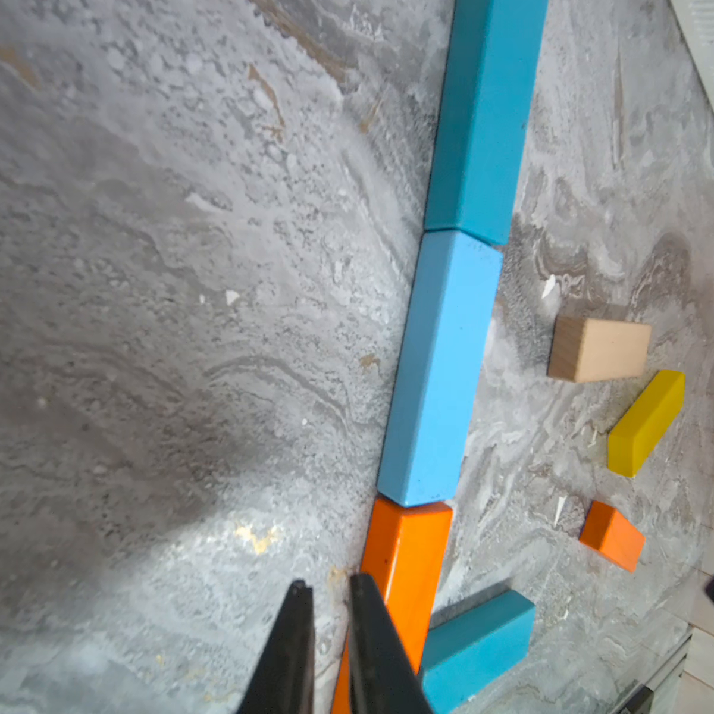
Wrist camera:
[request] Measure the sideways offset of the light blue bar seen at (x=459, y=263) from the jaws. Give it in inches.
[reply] 1.6 inches right, approximately.
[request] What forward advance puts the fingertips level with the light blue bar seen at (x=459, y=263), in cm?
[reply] Something like 6.6 centimeters.
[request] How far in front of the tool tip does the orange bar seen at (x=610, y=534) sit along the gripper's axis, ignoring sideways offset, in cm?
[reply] About 12.4 centimeters.
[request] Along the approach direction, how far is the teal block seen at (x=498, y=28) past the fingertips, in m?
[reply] Approx. 0.087 meters.
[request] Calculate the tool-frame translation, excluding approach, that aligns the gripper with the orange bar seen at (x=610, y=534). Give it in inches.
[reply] The sideways and vertical offset from the gripper's axis to the orange bar seen at (x=610, y=534) is 7.2 inches right and 4.8 inches down.
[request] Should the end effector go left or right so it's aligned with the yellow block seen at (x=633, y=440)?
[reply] Right, no doubt.
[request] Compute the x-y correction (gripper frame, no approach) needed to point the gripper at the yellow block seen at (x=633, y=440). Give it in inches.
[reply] It's 7.7 inches right and 2.7 inches down in the gripper's frame.
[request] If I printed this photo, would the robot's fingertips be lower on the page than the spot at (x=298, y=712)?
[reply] No.
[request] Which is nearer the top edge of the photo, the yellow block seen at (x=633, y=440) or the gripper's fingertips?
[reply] The yellow block seen at (x=633, y=440) is closer to the top edge than the gripper's fingertips.
